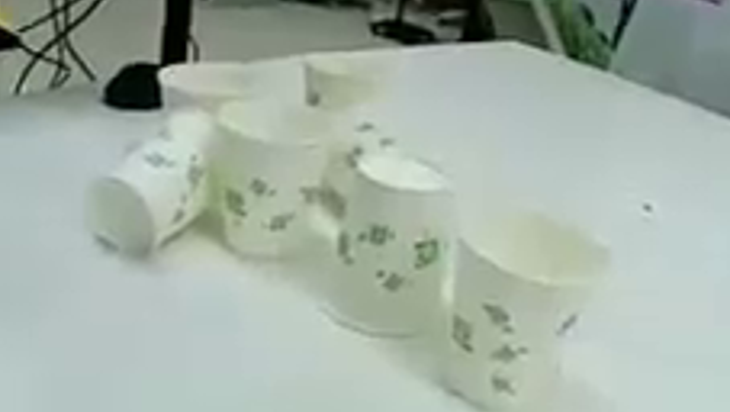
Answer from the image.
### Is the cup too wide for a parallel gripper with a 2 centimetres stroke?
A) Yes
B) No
A

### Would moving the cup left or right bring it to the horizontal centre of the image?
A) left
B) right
A

